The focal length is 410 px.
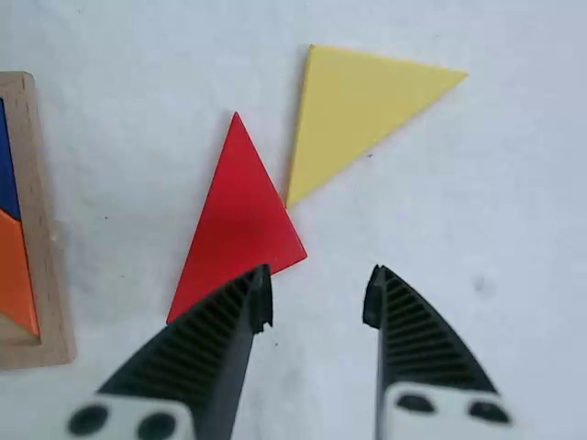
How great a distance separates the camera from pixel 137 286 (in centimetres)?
18.4

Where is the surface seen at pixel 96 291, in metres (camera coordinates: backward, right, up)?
(-0.184, -0.091, -0.032)

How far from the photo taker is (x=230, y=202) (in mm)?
175

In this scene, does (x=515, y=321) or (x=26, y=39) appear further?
(x=515, y=321)

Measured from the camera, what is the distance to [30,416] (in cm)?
19.0

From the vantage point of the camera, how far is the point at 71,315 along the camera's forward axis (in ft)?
0.61

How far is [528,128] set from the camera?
0.18m

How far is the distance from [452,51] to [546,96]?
1.85 inches

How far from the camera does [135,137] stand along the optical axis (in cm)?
17.6

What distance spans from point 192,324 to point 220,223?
3.24 inches

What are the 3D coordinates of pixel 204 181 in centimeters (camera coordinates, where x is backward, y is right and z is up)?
(-18.0, -4.3, 1.7)

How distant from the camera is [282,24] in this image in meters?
0.17

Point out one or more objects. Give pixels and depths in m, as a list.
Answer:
- flat yellow triangle (359, 110): 0.174 m
- square wooden tray (46, 274): 0.177 m

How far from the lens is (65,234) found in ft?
0.59

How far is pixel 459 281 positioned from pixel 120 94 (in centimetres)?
17.0
